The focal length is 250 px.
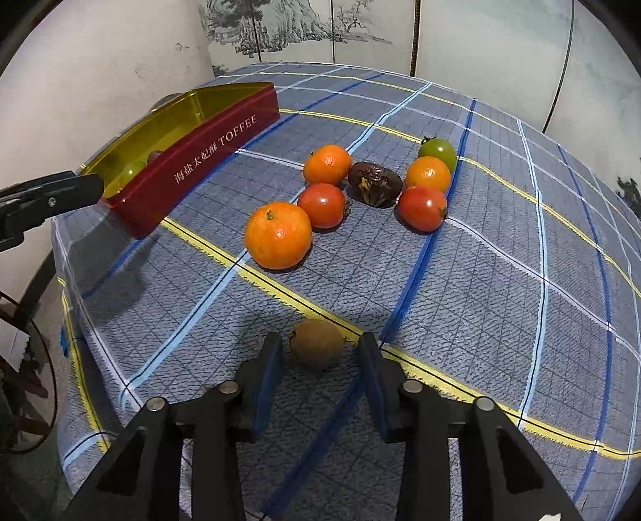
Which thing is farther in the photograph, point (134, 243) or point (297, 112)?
point (297, 112)

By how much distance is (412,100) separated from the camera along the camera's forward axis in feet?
1.072

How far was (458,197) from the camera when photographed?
0.185 m

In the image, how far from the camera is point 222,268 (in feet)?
0.514

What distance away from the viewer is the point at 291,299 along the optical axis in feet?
0.465

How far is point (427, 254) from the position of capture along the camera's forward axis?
0.504ft

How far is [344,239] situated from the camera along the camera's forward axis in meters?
0.165

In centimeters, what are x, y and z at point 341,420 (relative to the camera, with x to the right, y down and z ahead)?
(1.0, 7.6, 10.3)

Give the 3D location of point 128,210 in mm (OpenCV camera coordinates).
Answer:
(-153, -43, 156)

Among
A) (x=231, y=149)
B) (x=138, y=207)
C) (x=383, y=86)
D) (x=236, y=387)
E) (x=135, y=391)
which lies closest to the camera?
(x=236, y=387)

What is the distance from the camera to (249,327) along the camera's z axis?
13.3cm

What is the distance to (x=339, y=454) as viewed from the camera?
9.2 cm

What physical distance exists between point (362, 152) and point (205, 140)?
0.151 meters

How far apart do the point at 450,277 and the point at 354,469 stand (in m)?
0.124

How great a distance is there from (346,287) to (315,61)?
1.324 m

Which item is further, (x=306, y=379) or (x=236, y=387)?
(x=306, y=379)

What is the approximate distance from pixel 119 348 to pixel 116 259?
0.292ft

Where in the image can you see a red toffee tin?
[215,139]
